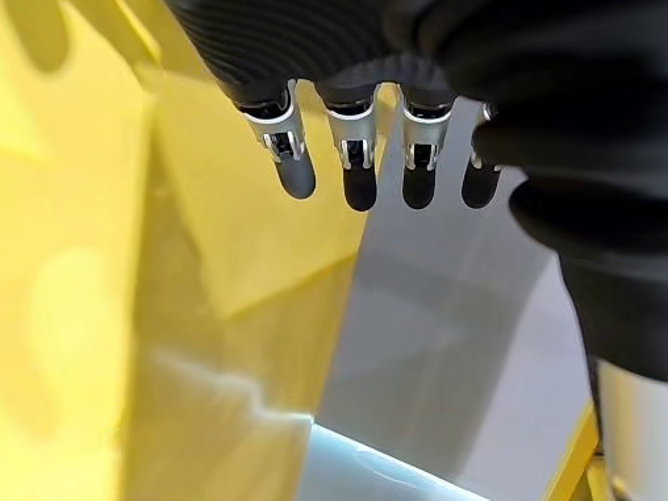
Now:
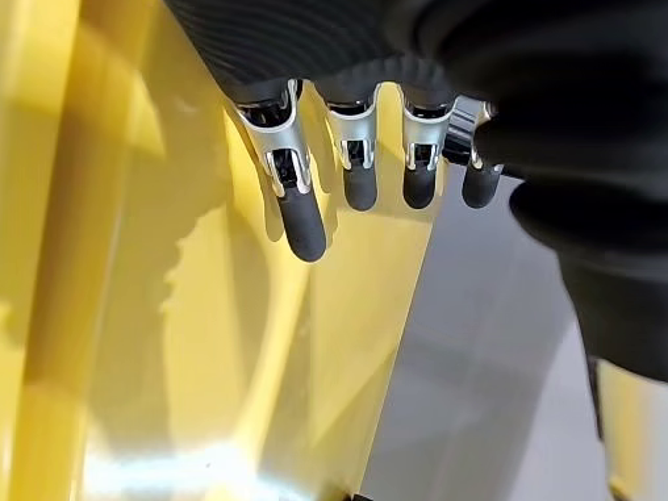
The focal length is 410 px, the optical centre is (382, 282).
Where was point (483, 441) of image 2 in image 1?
[460, 363]
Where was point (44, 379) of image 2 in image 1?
out of view
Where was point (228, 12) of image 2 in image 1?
on the gripper
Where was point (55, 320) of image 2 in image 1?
out of view
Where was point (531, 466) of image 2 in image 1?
[508, 388]
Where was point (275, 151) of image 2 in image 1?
moved
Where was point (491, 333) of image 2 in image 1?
[471, 255]
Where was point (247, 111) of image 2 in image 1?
on the gripper
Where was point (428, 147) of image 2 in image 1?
on the gripper
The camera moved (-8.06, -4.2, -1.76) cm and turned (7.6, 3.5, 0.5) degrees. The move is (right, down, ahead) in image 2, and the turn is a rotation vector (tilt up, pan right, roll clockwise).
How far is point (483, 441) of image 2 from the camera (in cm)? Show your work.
Match in image 1: (460, 363)
Lens distortion: small
With the camera's turn undone = (460, 363) rotated by (-7.6, -3.5, -0.5) degrees = (438, 420)
Parallax in x = 438 - 483 = -45 px
Pixels from centre = 438 - 382 = 56 px
Depth = (focal length * move right - pixels from centre * move ahead) / parallax = (410 * (-8.06) - 56 * (-1.76)) / (-45) = (-3304.6 - (-98.56)) / (-45) = -3206.04 / (-45) = 71.2 cm
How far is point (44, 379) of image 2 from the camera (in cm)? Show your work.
Match in image 1: out of view, so can't triangulate
Estimated depth: about 10.1 cm
